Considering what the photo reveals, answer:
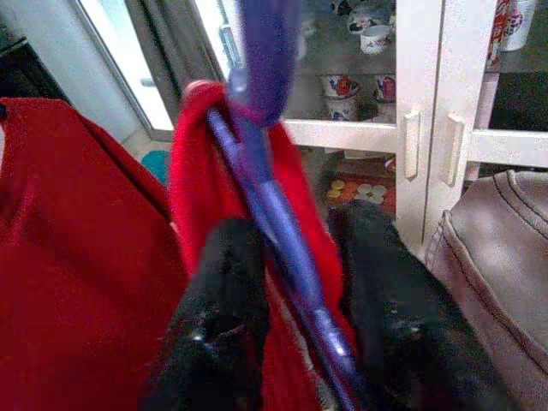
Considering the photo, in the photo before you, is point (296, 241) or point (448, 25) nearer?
point (296, 241)

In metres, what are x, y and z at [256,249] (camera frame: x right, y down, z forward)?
(-0.004, 0.012, 0.084)

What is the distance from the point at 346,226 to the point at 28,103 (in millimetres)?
351

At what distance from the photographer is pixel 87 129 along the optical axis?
376mm

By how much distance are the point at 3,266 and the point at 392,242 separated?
0.959ft

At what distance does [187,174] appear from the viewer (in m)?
0.109

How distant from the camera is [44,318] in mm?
270

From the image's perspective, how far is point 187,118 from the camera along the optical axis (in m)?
0.111

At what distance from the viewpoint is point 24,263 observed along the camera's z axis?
0.270m

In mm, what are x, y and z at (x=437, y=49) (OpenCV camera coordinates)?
(226, -212, 480)

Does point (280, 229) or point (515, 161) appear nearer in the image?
point (280, 229)

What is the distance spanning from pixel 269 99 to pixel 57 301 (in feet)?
0.983

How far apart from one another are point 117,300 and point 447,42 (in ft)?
1.690

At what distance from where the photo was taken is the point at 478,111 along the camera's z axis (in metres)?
0.556

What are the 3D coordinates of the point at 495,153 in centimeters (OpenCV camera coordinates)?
(35.9, -7.8, 56.1)

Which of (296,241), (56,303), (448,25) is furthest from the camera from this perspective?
(448,25)

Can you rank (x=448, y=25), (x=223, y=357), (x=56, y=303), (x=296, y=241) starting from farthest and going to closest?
(x=448, y=25), (x=56, y=303), (x=296, y=241), (x=223, y=357)

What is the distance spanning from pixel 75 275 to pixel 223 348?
298 mm

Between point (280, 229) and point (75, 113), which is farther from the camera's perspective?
point (75, 113)

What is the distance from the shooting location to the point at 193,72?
109.7 cm

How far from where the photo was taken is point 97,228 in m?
0.341

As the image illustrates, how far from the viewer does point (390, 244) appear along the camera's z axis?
7.4 centimetres
